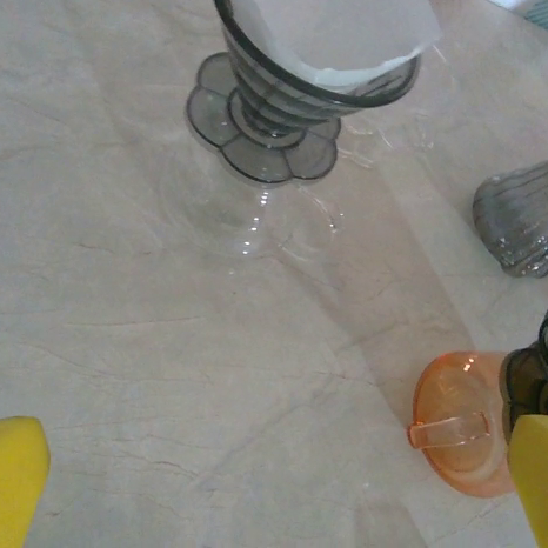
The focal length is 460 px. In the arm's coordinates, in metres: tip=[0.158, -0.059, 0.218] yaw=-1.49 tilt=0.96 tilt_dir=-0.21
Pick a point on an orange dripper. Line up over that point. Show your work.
Orange dripper: pixel (452, 425)
Where the gripper would land: (141, 474)
Error right in the image ≈ 0.169 m
Error up in the image ≈ 0.024 m
Image right, in the arm's axes = (cos(yaw), sin(yaw)) = (cos(-1.49), sin(-1.49)) = (0.081, -0.997)
Image up, in the arm's axes = (-sin(yaw), cos(yaw)) = (0.997, 0.081)
Move = error right * image right + error up * image up = 0.169 * (0.081, -0.997) + 0.024 * (0.997, 0.081) = (0.038, -0.167) m
Goal = tip + move = (0.158, -0.059) + (0.038, -0.167) = (0.196, -0.226) m
Length of the move = sqrt(0.038^2 + (-0.167)^2) = 0.171 m
Lined up before the move (within 0.02 m)? 0.171 >= 0.02, so no
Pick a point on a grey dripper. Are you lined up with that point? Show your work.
Grey dripper: pixel (264, 114)
Where the gripper would land: (141, 474)
Error right in the image ≈ 0.025 m
Error up in the image ≈ 0.162 m
Image right, in the arm's axes = (cos(yaw), sin(yaw)) = (cos(-1.49), sin(-1.49)) = (0.081, -0.997)
Image up, in the arm's axes = (-sin(yaw), cos(yaw)) = (0.997, 0.081)
Move = error right * image right + error up * image up = 0.025 * (0.081, -0.997) + 0.162 * (0.997, 0.081) = (0.164, -0.012) m
Goal = tip + move = (0.158, -0.059) + (0.164, -0.012) = (0.322, -0.071) m
Length of the move = sqrt(0.164^2 + (-0.012)^2) = 0.164 m
Lined up (within 0.02 m)? 0.164 >= 0.02, so no
